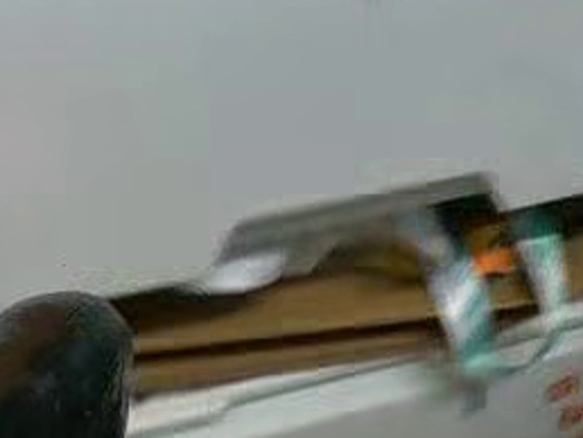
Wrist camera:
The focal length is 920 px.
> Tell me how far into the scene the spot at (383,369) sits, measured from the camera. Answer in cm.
47 cm
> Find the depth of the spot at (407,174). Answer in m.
0.35 m
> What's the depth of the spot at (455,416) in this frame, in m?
0.50 m
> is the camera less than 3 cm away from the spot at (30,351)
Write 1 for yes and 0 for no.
0
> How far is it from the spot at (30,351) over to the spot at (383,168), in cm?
27 cm
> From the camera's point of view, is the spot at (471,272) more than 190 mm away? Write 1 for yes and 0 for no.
1
